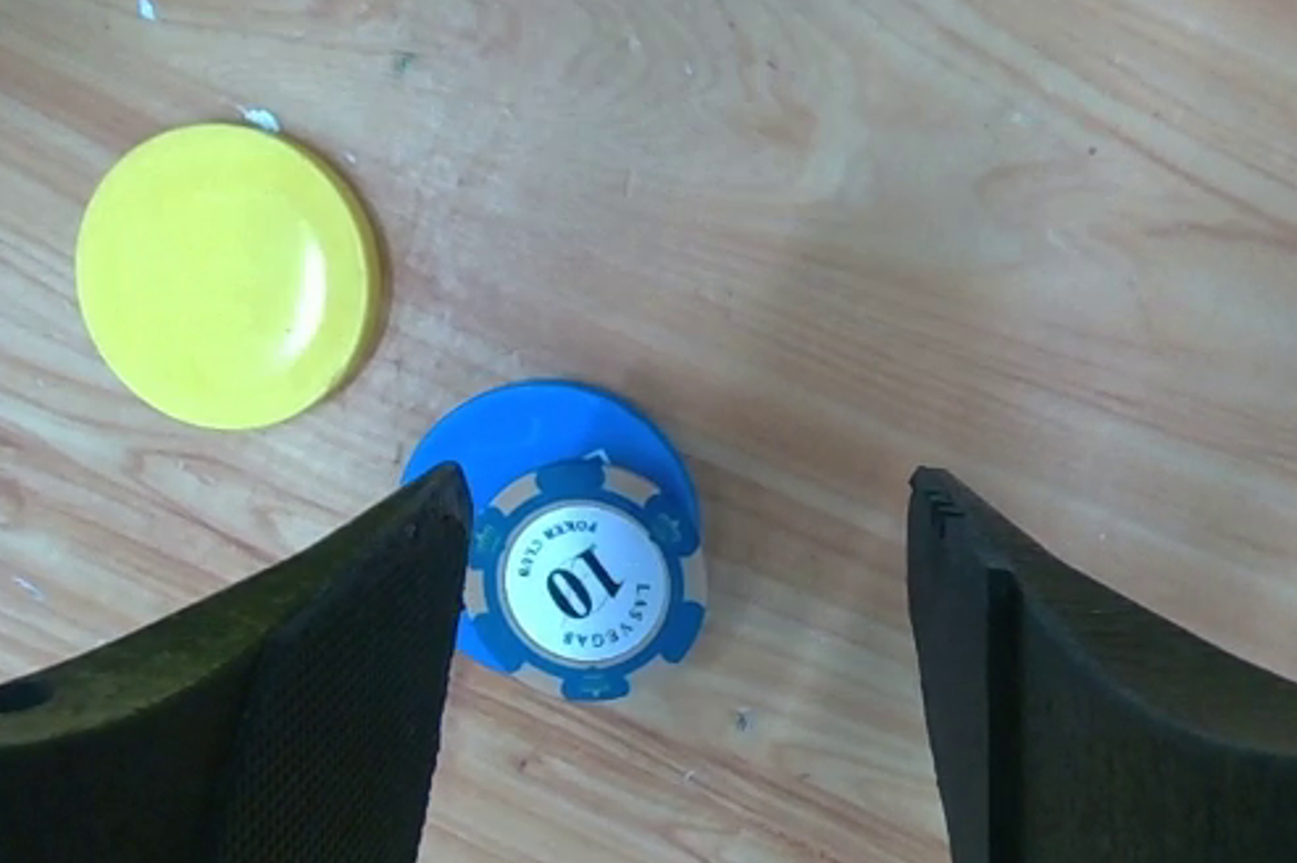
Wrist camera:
1. Could you estimate how far the blue disc at x=527, y=424 is from the camera in cm? Answer in JSON.
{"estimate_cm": 18.2}
2. To grasp the yellow disc at x=230, y=274, what opening width is needed in cm? Answer in JSON.
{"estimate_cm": 5.2}
3. Find the distance between the yellow disc at x=230, y=274 and the camera. I need it in cm. Answer in JSON.
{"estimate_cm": 18.2}
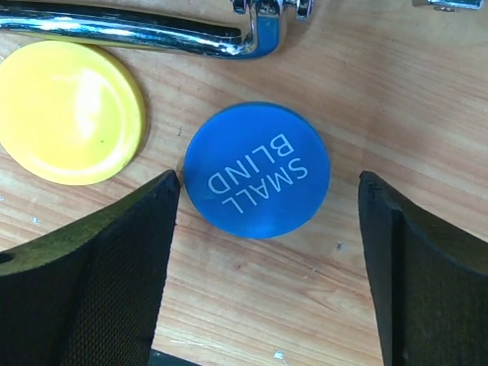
4. Could you estimate how far the yellow disc at x=67, y=111 is from the camera in cm? Answer in JSON.
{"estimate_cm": 14.0}
5. To grasp the blue disc at x=256, y=170, what opening width is needed in cm? Answer in JSON.
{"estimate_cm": 4.9}
6. Find the distance between the blue disc at x=256, y=170 and the camera. I need it in cm. Answer in JSON.
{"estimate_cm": 14.3}
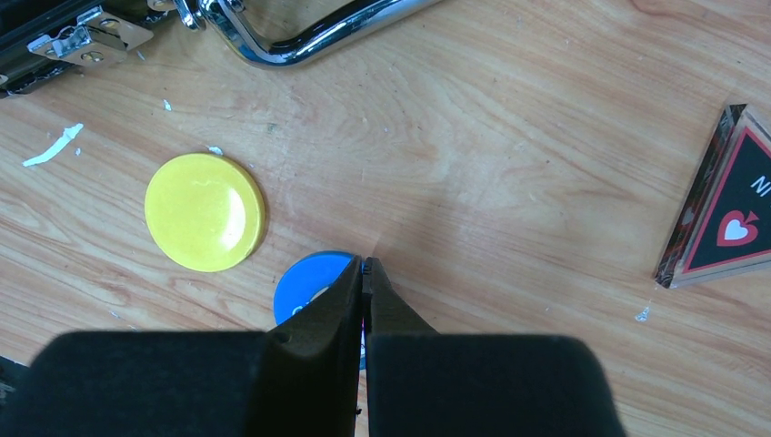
7. Could you estimate how far the yellow disc at x=206, y=212 is from the camera in cm? Answer in JSON.
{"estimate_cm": 16.0}
8. Find the distance between the dark triangle and the camera. I need it in cm. Answer in JSON.
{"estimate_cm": 14.3}
